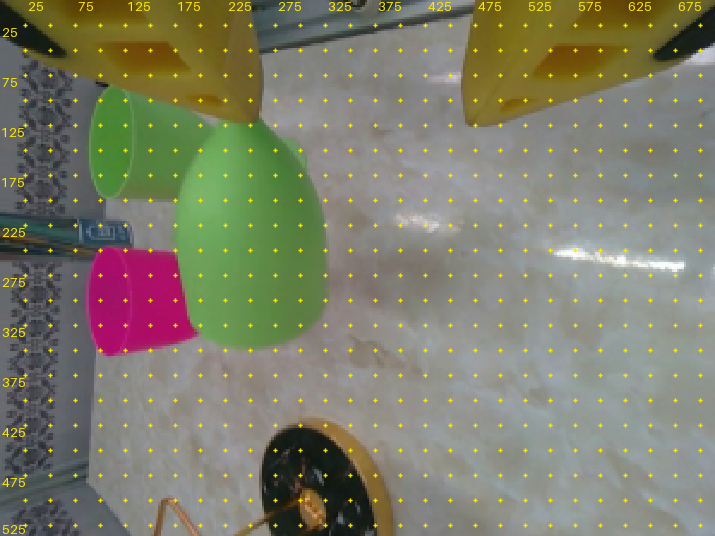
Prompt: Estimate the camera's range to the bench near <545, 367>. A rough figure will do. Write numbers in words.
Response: Two hundred ninety-one millimetres

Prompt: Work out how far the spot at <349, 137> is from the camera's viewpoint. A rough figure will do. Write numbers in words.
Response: Three hundred ninety-six millimetres

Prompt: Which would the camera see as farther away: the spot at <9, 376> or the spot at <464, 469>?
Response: The spot at <9, 376>

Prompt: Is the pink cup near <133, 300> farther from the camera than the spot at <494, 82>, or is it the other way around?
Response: The pink cup near <133, 300>

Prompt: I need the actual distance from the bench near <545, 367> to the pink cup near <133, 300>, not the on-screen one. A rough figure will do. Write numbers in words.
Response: Two hundred eighty-six millimetres

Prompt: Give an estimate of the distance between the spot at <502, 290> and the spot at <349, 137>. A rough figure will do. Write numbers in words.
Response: One hundred ninety-four millimetres

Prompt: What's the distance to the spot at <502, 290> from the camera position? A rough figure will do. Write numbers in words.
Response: Three hundred nine millimetres

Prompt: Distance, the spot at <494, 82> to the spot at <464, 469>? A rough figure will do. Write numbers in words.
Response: Three hundred nineteen millimetres

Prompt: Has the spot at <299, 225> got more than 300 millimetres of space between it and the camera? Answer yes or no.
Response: No

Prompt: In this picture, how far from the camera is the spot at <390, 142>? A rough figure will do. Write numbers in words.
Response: Three hundred sixty-eight millimetres

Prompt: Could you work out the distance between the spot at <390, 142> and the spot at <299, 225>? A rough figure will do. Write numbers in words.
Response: One hundred eighty-seven millimetres

